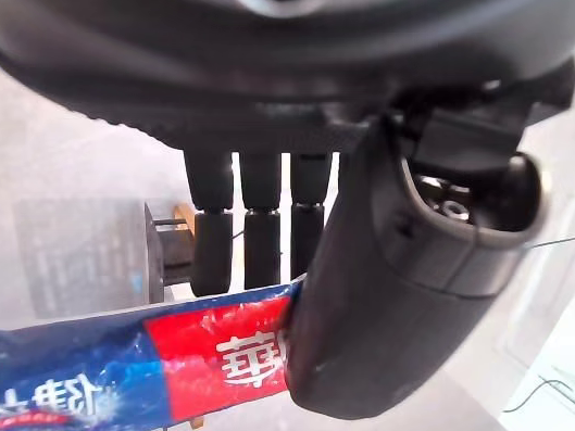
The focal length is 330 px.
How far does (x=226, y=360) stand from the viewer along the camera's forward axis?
0.105 metres

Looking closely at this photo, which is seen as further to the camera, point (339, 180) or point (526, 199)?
point (339, 180)

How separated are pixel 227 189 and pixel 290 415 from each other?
65.4 cm

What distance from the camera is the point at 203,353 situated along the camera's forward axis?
0.103 m

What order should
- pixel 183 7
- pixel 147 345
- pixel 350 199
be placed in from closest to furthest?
pixel 183 7
pixel 350 199
pixel 147 345

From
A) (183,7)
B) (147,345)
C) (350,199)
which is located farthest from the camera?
(147,345)

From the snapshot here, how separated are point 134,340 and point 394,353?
7.6 centimetres

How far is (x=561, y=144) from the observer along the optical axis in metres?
0.673

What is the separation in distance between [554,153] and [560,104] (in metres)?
0.823

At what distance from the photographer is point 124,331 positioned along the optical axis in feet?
0.328

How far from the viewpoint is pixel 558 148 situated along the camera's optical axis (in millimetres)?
671

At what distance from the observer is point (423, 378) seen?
0.073m

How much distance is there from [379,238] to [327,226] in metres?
0.015

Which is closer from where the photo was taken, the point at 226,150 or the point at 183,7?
the point at 183,7

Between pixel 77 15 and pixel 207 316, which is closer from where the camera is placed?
pixel 77 15

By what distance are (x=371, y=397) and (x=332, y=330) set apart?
0.022 meters

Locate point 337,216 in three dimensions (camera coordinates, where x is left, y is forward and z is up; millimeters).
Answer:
(-11, 69, 0)

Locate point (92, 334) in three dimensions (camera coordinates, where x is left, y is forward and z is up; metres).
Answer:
(0.059, 0.099, -0.036)

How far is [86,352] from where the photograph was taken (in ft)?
0.310

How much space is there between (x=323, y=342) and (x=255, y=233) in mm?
78

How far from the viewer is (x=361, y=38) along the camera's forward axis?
44 millimetres

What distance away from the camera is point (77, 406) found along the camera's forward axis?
89mm

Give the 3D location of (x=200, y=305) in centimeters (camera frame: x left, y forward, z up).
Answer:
(2.9, 10.9, -3.1)
